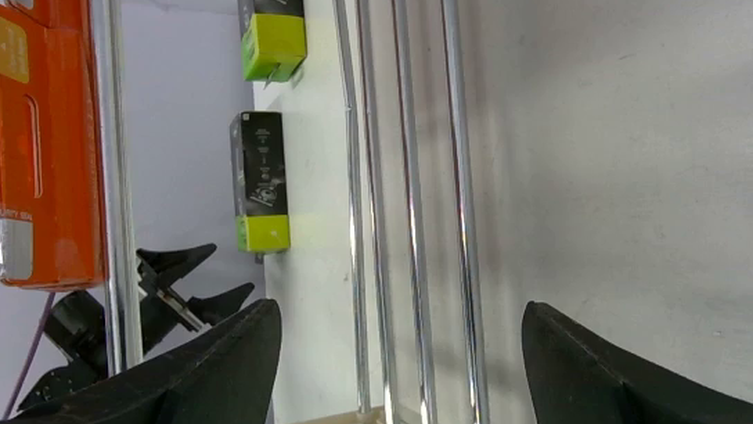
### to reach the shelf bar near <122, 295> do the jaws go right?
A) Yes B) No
B

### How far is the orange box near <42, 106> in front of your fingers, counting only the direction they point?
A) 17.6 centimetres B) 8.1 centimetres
B

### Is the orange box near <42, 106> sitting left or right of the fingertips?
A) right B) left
B

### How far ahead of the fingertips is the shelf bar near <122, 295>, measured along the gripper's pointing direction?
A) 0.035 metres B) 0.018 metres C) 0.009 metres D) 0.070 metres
A

